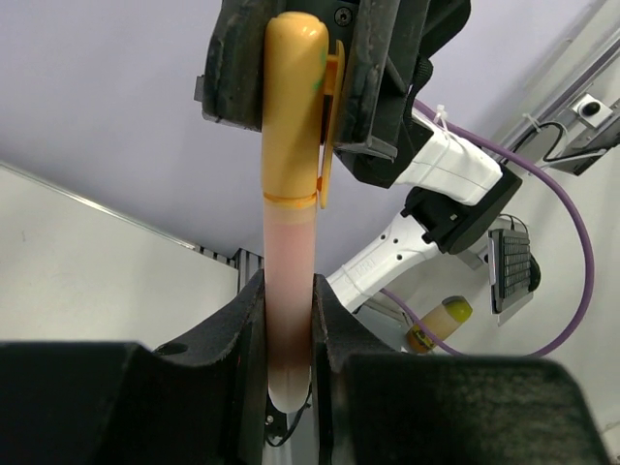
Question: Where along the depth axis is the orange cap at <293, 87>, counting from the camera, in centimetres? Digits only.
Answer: 8.3

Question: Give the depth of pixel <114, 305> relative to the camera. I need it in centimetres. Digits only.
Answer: 53.2

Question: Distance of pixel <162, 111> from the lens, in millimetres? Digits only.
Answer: 625

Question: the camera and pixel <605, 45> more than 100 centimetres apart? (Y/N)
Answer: N

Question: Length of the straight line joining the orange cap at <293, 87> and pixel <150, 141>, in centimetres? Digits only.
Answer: 64.1

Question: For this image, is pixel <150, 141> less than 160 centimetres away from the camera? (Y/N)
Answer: Y

